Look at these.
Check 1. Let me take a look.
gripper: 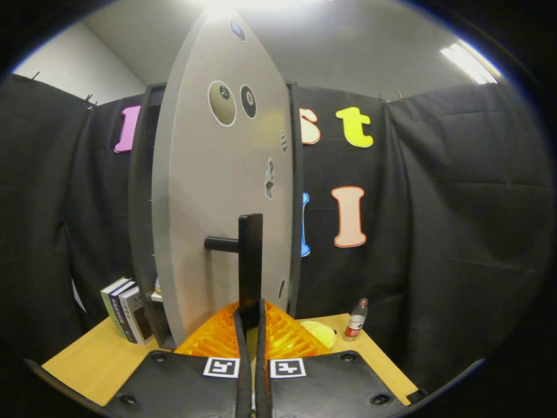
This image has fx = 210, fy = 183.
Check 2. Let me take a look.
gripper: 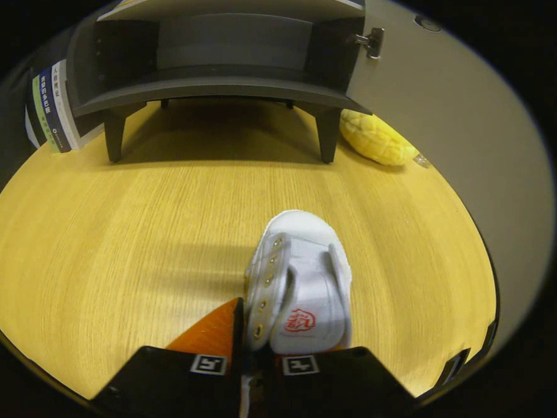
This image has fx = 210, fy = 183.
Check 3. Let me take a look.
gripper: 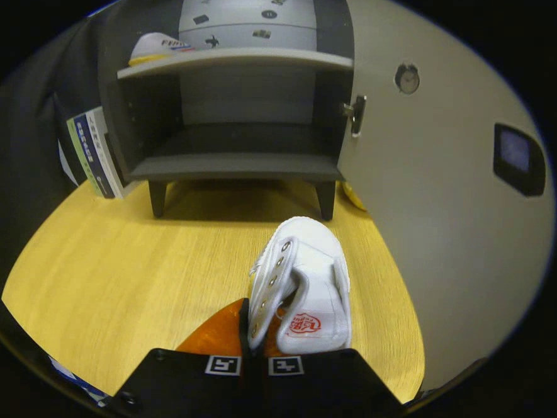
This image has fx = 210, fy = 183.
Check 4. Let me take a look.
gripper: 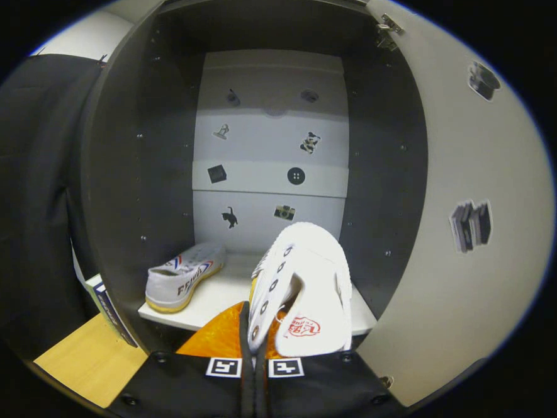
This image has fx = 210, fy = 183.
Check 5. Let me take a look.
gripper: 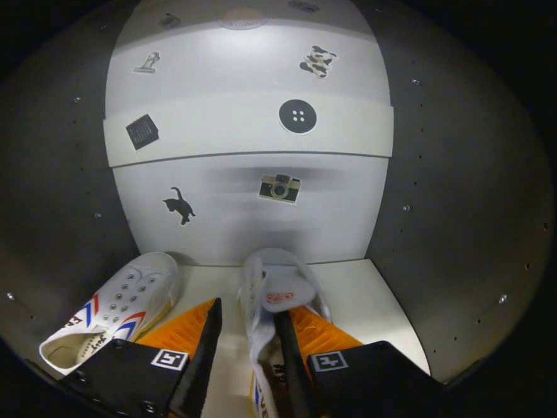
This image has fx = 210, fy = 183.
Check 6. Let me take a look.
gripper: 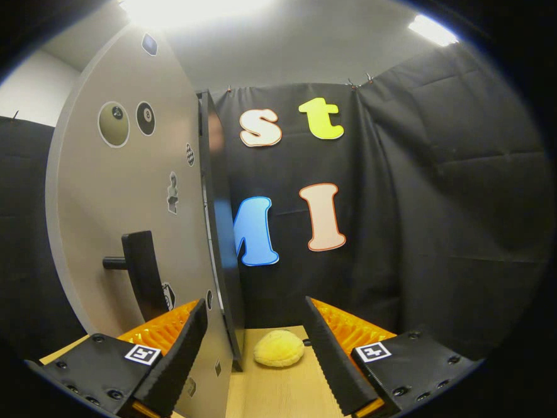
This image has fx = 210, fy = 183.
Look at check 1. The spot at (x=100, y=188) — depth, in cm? about 45.2 centimeters
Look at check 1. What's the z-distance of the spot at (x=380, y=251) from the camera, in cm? about 61.6 centimeters
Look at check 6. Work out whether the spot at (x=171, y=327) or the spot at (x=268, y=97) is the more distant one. the spot at (x=268, y=97)
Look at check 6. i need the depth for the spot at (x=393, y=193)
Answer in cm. about 76.7 centimeters
